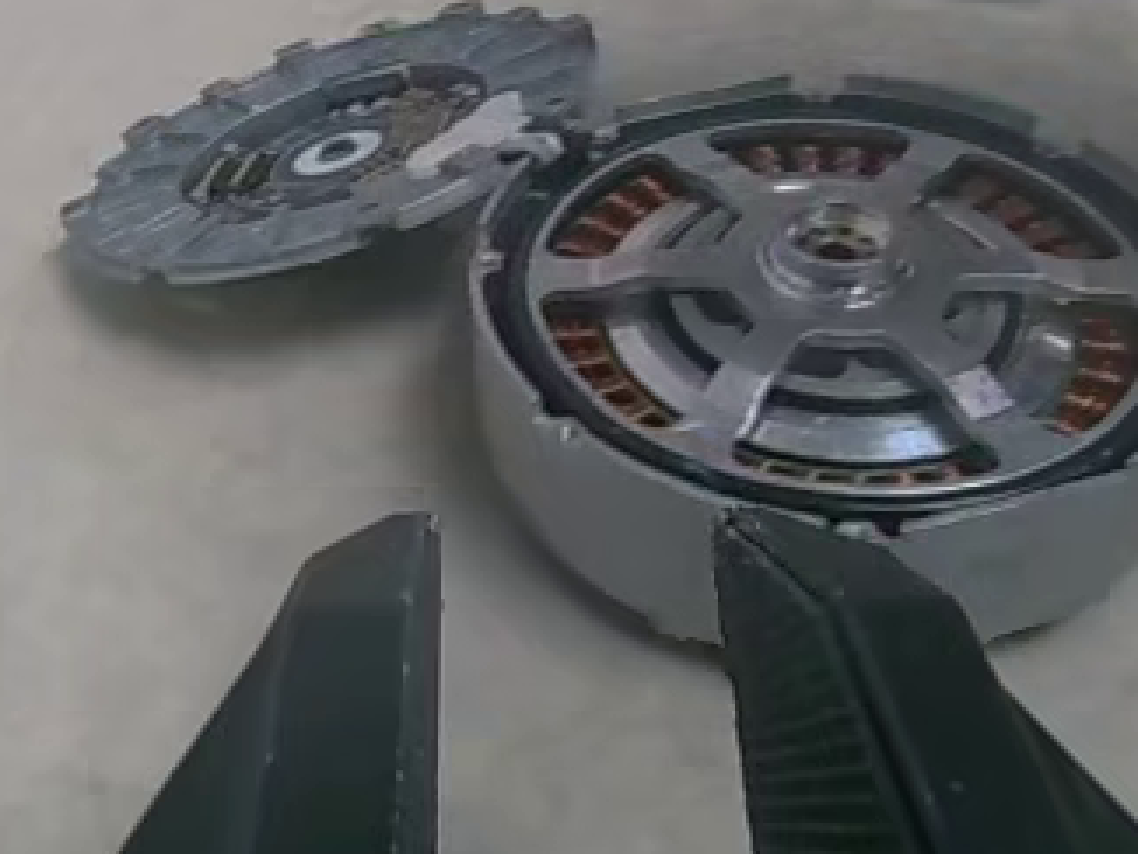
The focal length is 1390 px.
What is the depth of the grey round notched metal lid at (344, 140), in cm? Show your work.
True size ~ 8.6 cm
Endpoints: (69, 232), (594, 57)
Size in the image = sqrt((594 - 69)**2 + (232 - 57)**2) = 553 px
Distance from the camera = focal length * true size / size in the image = 1390 * 8.6 / 553 = 21.6 cm
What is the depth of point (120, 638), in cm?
16.9
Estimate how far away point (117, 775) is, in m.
0.154
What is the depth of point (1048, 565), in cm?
14.7
